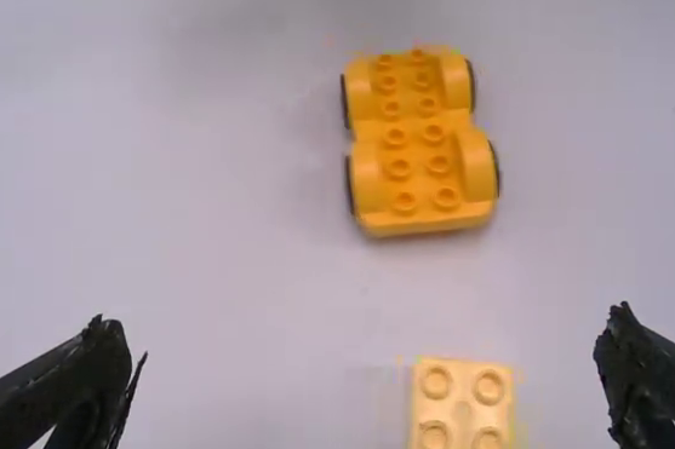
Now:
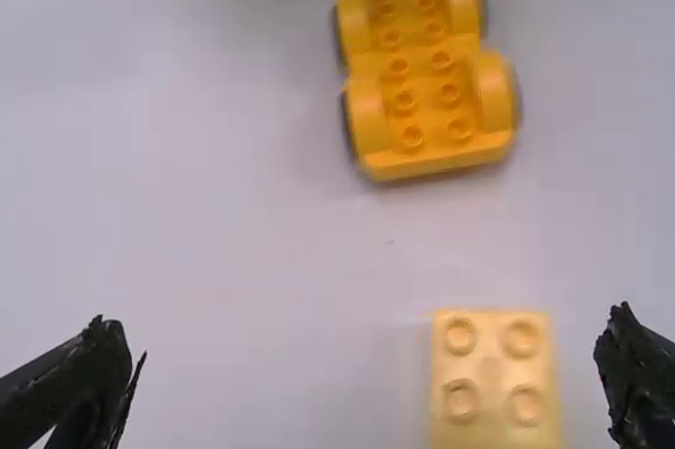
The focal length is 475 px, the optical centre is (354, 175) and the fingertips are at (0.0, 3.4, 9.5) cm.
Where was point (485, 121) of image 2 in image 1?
[470, 191]
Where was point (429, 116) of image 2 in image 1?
[421, 183]
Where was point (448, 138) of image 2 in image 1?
[438, 205]
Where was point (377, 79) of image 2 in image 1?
[377, 145]
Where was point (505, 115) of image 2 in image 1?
[489, 187]
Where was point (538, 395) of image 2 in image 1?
[500, 437]
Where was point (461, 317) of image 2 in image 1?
[439, 366]
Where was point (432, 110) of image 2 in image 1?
[423, 178]
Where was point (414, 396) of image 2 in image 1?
[392, 432]
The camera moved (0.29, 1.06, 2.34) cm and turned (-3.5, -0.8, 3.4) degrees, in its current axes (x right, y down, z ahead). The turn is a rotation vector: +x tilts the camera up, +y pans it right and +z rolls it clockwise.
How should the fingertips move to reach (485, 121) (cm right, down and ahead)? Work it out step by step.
In image 1: (470, 191)
Lens distortion: small
Corrected for the turn = (470, 191) rotated by (3.5, 0.8, -3.4) degrees = (477, 155)
Shift in y = 155 - 121 = 34 px
Pixels from centre = 155 - 175 = -20 px
Depth = (focal length · move down - pixels from centre · move ahead) / shift = (475 · 1.06 - (-20) · 2.34) / 34 = (503.5 - (-46.8)) / 34 = 550.3 / 34 = 16.2 cm
Right of the camera = (x - centre x) · depth / focal length = (485 - 354) · 16.2 / 475 = 4.5 cm
Down from the camera = (y - centre y) · depth / focal length = (121 - 175) · 16.2 / 475 = -1.8 cm
From the fingertips = (right, down, depth) - fingertips = (4.5, -1.8, 16.2) - (0.0, 3.4, 9.5) = (4.5, -5.2, 6.7) cm
If I closed now, would that point be between the fingertips? no
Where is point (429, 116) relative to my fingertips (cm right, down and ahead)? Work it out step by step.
In image 1: (421, 183)
Lens distortion: small
Corrected for the turn = (421, 183) rotated by (3.5, 0.8, -3.4) degrees = (427, 150)
Shift in y = 150 - 116 = 34 px
Pixels from centre = 150 - 175 = -25 px
Depth = (focal length · move down - pixels from centre · move ahead) / shift = (475 · 1.06 - (-25) · 2.34) / 34 = (503.5 - (-58.5)) / 34 = 562 / 34 = 16.5 cm
Right of the camera = (x - centre x) · depth / focal length = (429 - 354) · 16.5 / 475 = 2.6 cm
Down from the camera = (y - centre y) · depth / focal length = (116 - 175) · 16.5 / 475 = -2.0 cm
From the fingertips = (right, down, depth) - fingertips = (2.6, -2.0, 16.5) - (0.0, 3.4, 9.5) = (2.6, -5.4, 7.0) cm
If I closed now, would that point be between the fingertips? no
